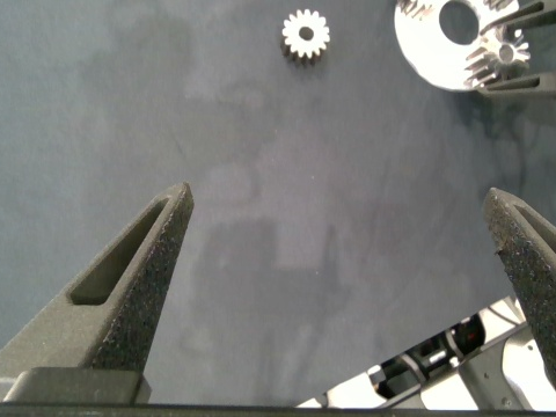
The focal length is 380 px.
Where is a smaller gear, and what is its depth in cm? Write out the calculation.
Location: (305, 33)
Opposite edges: (283, 36), (329, 36)
Span in pixels = 329 - 283 = 46 px
Actual span ≈ 4.2 cm
Distance = focal length × actual span / span in pixels = 380 × 4.2 / 46 = 34.7 cm
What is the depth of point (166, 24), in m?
0.337
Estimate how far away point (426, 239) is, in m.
0.381
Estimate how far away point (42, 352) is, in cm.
6.5
